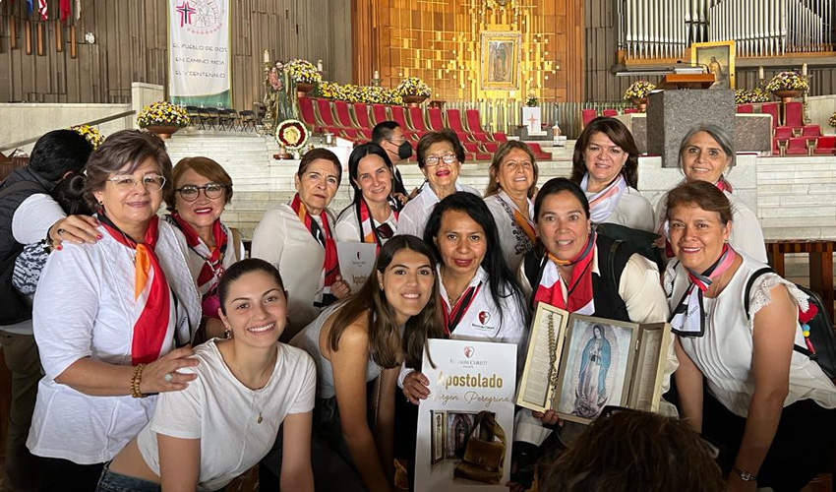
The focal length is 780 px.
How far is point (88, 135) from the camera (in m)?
7.57
